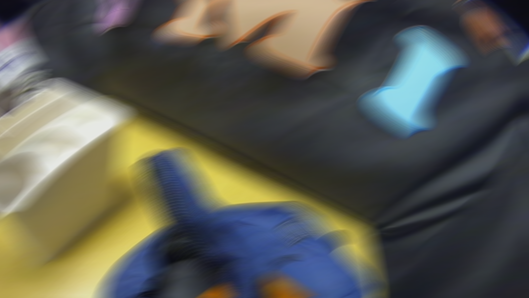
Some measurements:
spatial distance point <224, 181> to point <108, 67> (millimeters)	541
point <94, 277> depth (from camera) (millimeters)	185
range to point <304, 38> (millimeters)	400
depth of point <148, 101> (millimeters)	566
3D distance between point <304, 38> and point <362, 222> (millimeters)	602
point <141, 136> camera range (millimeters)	563
